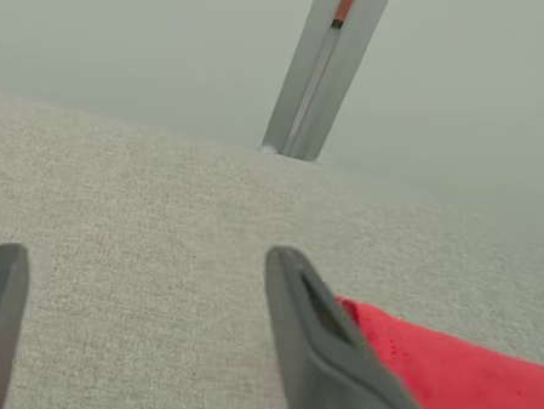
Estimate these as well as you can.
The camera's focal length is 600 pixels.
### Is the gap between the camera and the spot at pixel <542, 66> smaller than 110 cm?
Yes.

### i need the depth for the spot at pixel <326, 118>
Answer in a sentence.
The spot at pixel <326, 118> is at a depth of 81.8 cm.

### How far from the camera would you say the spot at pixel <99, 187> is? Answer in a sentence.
The range from the camera to the spot at pixel <99, 187> is 34.8 cm.

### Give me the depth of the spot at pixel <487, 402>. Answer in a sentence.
The z-distance from the camera to the spot at pixel <487, 402> is 23.9 cm.

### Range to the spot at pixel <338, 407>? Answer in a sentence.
The photo places the spot at pixel <338, 407> at a depth of 7.9 cm.

